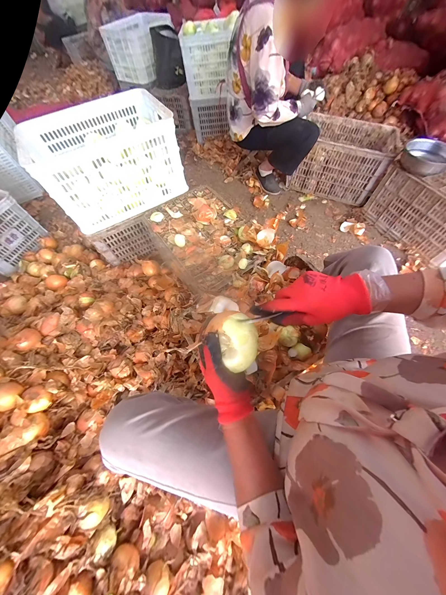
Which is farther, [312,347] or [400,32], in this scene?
[400,32]

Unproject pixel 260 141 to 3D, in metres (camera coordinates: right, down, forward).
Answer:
(0.198, -0.820, 1.070)

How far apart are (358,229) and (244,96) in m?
0.83

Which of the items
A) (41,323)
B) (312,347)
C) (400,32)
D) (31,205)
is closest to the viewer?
(312,347)

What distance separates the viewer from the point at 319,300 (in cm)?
29.9

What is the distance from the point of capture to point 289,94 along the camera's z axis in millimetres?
1076

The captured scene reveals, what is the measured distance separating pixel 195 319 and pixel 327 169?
1.10 meters

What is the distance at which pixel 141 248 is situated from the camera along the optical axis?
1015mm

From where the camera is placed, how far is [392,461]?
175 millimetres

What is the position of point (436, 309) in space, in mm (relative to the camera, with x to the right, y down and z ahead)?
(293, 16, 280)

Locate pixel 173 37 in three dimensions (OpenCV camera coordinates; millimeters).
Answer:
(-303, -1593, 1251)

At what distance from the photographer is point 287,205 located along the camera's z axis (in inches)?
48.26

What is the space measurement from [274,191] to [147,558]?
5.212ft

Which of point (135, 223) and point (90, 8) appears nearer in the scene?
point (135, 223)

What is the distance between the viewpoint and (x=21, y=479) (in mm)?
505

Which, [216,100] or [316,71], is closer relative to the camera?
[216,100]

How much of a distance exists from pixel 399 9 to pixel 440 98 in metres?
0.95

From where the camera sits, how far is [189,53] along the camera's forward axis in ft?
3.65

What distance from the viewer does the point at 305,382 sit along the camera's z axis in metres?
0.39

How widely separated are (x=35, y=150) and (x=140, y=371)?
0.88 m

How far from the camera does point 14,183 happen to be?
1.13 meters

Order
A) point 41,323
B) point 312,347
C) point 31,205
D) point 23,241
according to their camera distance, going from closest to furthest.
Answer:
point 312,347
point 41,323
point 23,241
point 31,205

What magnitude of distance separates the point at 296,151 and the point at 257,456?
4.184ft
